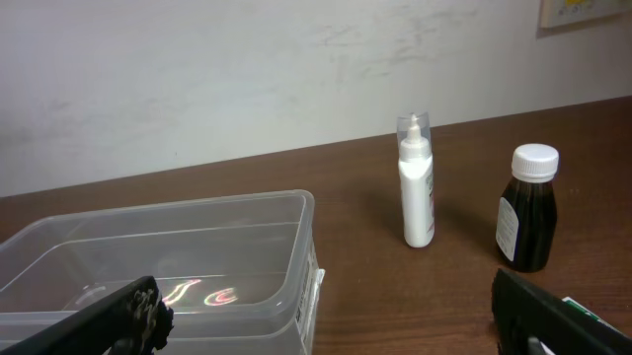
In this photo, the way the white bottle at (416, 154) must go, left or right, to reach the dark bottle at (527, 210) is right.
The white bottle at (416, 154) is the target; the vertical direction the dark bottle at (527, 210) needs to travel in the image is up.
From the camera's view, relative to the white cap at (536, 157), the white bottle at (416, 154) is on the left.
